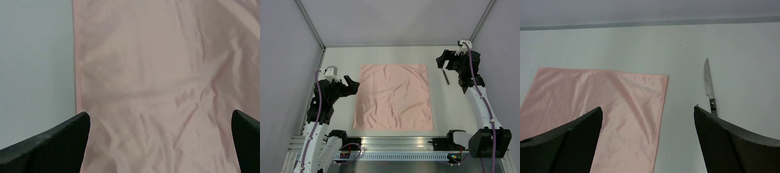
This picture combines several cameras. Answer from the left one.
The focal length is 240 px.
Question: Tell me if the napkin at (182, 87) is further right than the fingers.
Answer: Yes.

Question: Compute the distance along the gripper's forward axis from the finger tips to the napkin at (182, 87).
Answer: Close to 19.0 centimetres.

